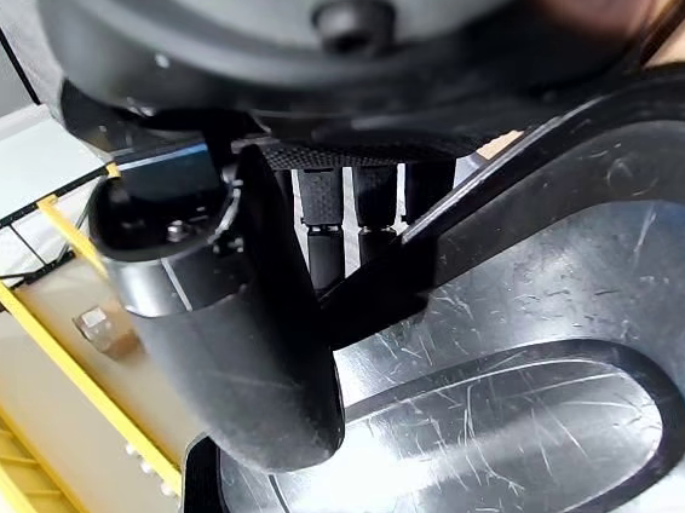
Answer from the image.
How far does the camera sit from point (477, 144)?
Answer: 80 mm
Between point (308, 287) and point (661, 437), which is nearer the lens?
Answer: point (308, 287)
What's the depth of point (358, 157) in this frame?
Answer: 77 mm
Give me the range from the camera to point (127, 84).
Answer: 47 mm
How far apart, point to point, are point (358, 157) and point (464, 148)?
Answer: 23 mm
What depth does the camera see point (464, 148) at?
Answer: 79 mm
